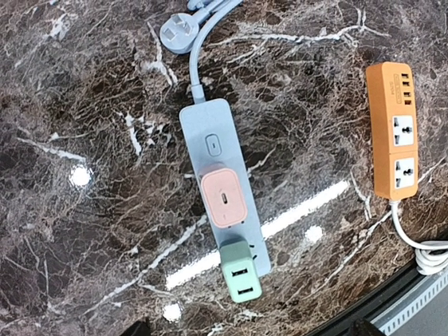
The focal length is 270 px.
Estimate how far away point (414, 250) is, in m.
0.354
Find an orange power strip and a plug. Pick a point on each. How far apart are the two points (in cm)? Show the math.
Orange power strip: pixel (390, 80), depth ~ 25.5 cm
Plug: pixel (237, 262), depth ~ 20.6 cm
Difference across the image ~ 24.1 cm
Depth difference = 25.5 - 20.6 = 4.9 cm
Total distance = sqrt(difference across the image**2 + depth difference**2) = sqrt(24.1**2 + 4.9**2) = 24.6 cm
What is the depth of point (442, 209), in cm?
35.6
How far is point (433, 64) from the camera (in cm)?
30.3
